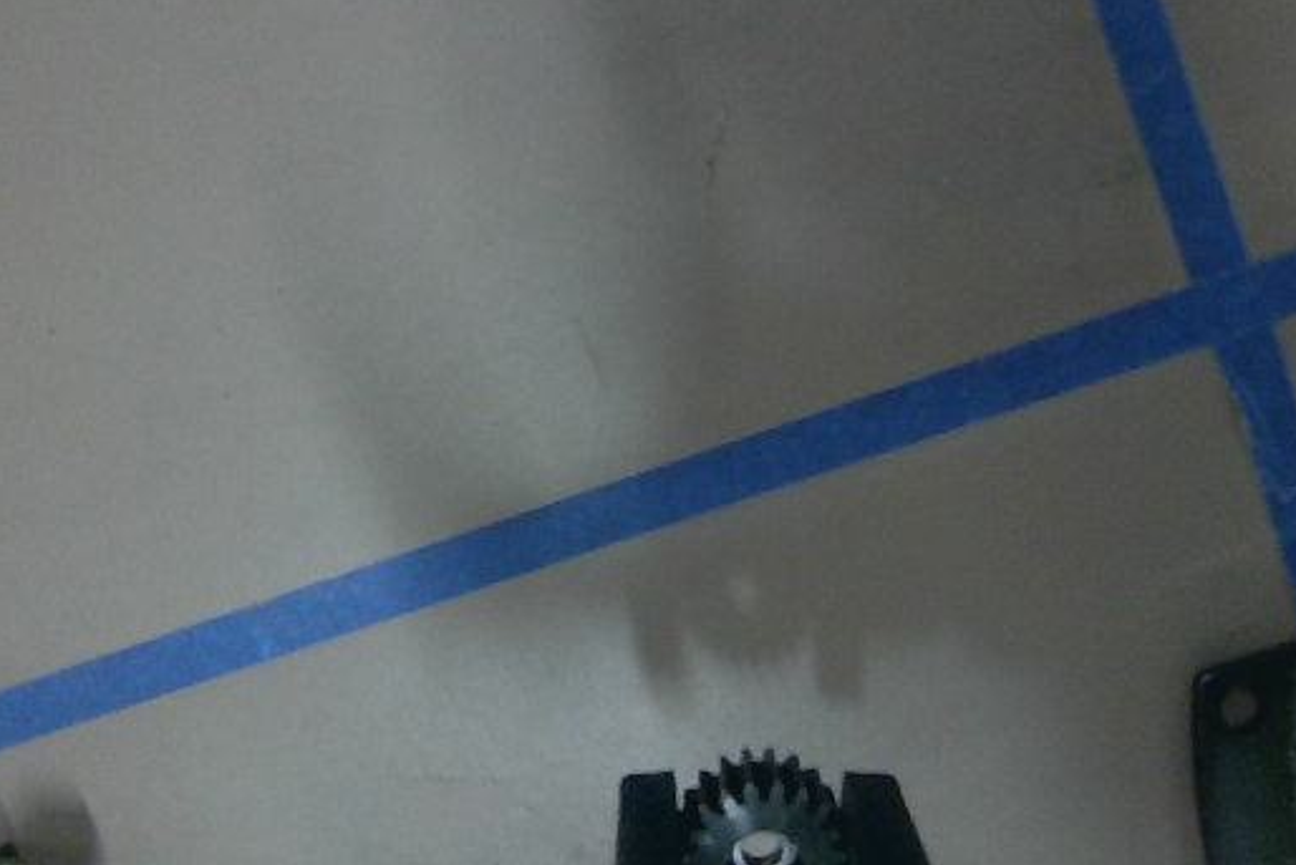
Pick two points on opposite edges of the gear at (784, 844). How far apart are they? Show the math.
Physical size: about 1.8 cm
Endpoints: (690, 848), (844, 843)
Size in pixels = sqrt((844 - 690)^2 + (848 - 843)^2) = 154 px
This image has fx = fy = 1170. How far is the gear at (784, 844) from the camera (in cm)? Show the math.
Depth = focal length * physical size / size in pixels = 1170 * 1.8 / 154 = 13.7 cm
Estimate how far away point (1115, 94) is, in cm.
18.5
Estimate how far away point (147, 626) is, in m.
0.20
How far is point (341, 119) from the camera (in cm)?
18.9
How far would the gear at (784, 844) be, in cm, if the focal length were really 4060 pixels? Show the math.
Depth = focal length * physical size / size in pixels = 4060 * 1.8 / 154 = 47.5 cm
